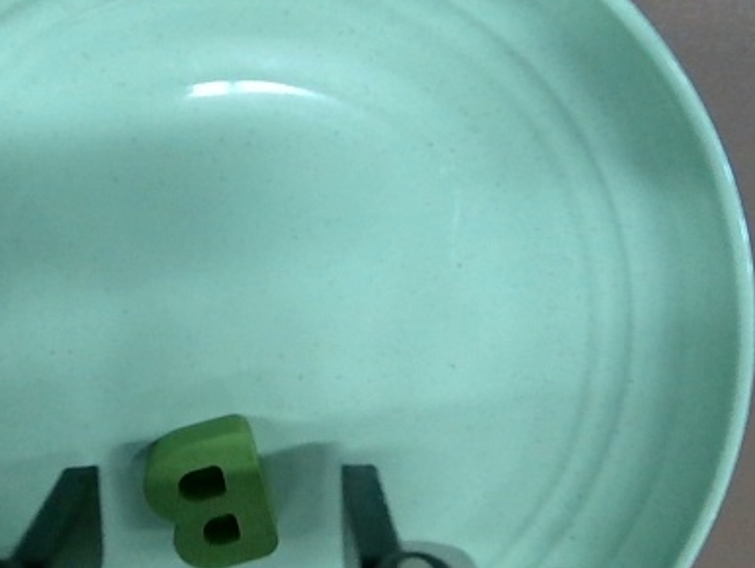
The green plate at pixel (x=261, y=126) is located 8.1 cm from the end effector's fingertips.
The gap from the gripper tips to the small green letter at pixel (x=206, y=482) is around 0.9 cm.
